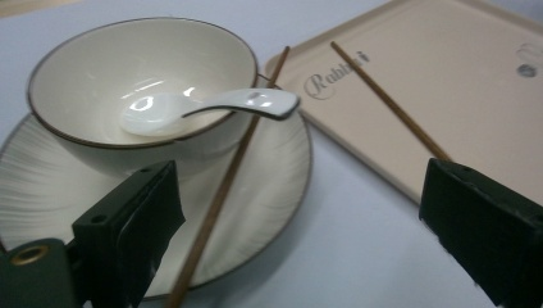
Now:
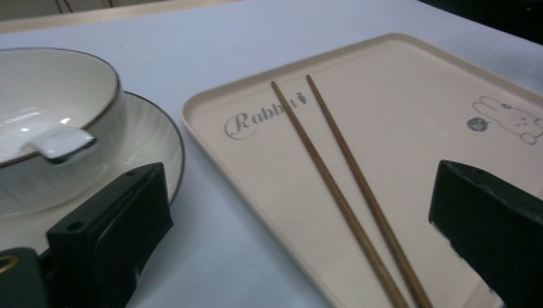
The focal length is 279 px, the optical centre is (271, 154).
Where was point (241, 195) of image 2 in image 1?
[344, 149]
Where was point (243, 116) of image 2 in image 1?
[318, 77]
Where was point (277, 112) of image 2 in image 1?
[346, 71]
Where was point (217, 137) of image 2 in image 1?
[302, 99]
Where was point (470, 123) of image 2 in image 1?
[519, 71]
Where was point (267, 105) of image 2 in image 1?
[335, 66]
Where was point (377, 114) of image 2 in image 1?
[435, 68]
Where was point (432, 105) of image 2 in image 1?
[481, 56]
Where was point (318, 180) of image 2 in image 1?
[404, 131]
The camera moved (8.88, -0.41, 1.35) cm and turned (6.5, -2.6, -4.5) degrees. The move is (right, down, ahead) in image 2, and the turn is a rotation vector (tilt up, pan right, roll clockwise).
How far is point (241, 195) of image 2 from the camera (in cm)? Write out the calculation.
Same point in image 1: (344, 149)
Lens distortion: small
Corrected for the turn = (344, 149) rotated by (-6.5, 2.6, 4.5) degrees = (357, 187)
Disparity in x = 357 − 241 = 116 px
Pixels from centre = 357 − 271 = 86 px
Depth = (focal length × move right − pixels from centre × move ahead) / disparity = (279 × 8.88 − 86 × 1.35) / 116 = (2477.52 − 116.1) / 116 = 2361.42 / 116 = 20.4 cm
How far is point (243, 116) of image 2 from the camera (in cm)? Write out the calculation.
Same point in image 1: (318, 77)
Lens distortion: small
Corrected for the turn = (318, 77) rotated by (-6.5, 2.6, 4.5) degrees = (334, 114)
Disparity in x = 334 − 243 = 91 px
Pixels from centre = 334 − 271 = 63 px
Depth = (focal length × move right − pixels from centre × move ahead) / disparity = (279 × 8.88 − 63 × 1.35) / 91 = (2477.52 − 85.05) / 91 = 2392.47 / 91 = 26.3 cm
